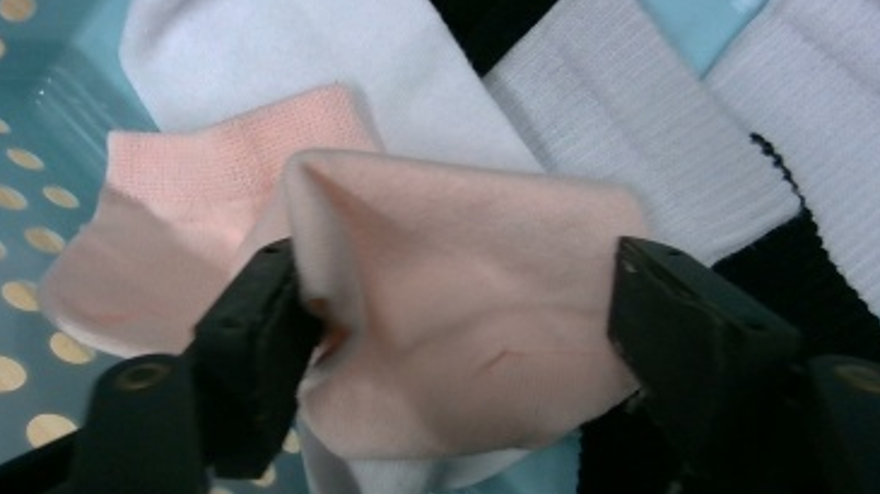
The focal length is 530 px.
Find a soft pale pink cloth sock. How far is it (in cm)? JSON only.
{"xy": [143, 271], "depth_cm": 10.6}
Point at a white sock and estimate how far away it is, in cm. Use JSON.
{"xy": [620, 121], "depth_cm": 11.9}
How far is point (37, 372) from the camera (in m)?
0.098
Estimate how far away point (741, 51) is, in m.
0.128
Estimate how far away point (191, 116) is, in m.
0.148
